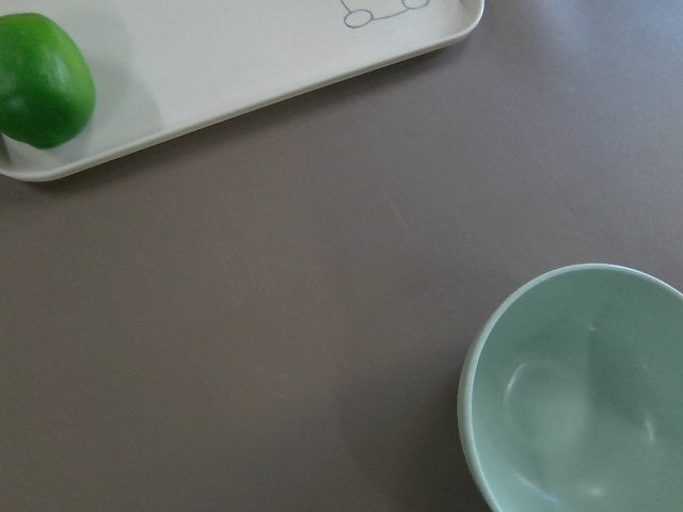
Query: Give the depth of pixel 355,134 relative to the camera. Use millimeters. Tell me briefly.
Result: 291 mm.
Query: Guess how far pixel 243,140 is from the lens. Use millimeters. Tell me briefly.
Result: 282 mm, roughly.
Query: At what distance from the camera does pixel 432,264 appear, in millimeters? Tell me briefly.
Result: It's about 277 mm away.
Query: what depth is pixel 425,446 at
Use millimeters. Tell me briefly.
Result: Maybe 252 mm.
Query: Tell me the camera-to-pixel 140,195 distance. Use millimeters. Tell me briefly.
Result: Pixel 140,195 sits about 267 mm away.
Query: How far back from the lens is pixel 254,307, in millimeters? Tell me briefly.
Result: 260 mm, roughly.
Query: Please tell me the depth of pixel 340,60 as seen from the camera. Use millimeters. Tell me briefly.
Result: Its depth is about 301 mm.
